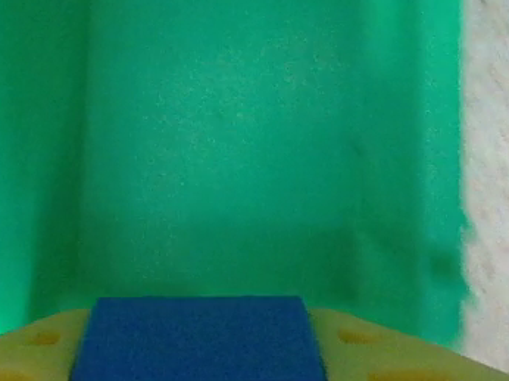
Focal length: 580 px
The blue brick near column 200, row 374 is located 26mm from the end effector's fingertips.
